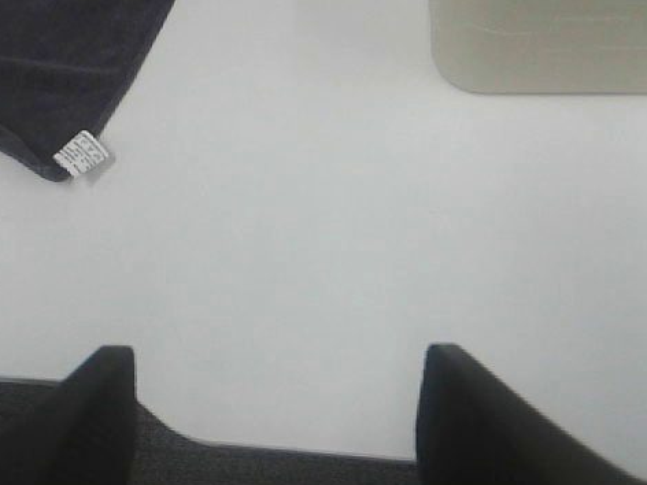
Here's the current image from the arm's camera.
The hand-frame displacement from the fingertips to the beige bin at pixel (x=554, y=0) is 138 mm to the right, 51 mm up and 240 mm forward.
